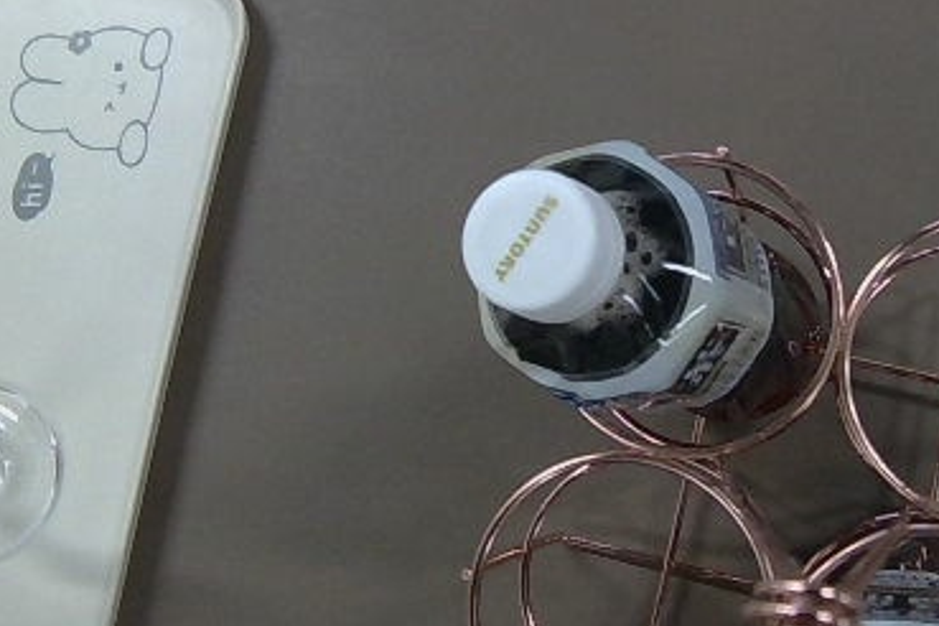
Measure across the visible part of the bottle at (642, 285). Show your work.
Real size ≈ 6.6 cm
Endpoints: (566, 398), (705, 194)
Size in pixels = √((705 - 566)² + (398 - 194)²) = 247 px
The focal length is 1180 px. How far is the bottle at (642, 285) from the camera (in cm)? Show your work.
Distance from the camera = focal length × real size / size in pixels = 1180 × 6.6 / 247 = 31.5 cm
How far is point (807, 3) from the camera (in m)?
0.477
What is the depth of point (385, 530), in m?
0.452
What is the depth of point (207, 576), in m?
0.454
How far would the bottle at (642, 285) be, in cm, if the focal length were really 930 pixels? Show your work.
Distance from the camera = focal length × real size / size in pixels = 930 × 6.6 / 247 = 24.9 cm
